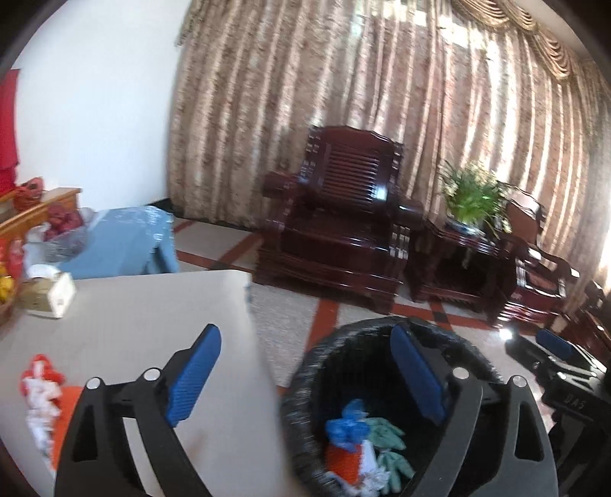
Q1. Please report the distance between the lens and the table at 152,306.
A1. 0.34 metres

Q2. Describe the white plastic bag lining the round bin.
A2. The bag lining the bin is black, not white.

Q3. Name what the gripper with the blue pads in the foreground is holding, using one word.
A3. Nothing

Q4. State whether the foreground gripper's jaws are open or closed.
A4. The foreground gripper's jaws are wide open.

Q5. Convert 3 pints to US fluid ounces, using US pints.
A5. 48 fluid ounces

Q6. What's the range from the camera to the point at 250,220?
A6. 2.03 metres

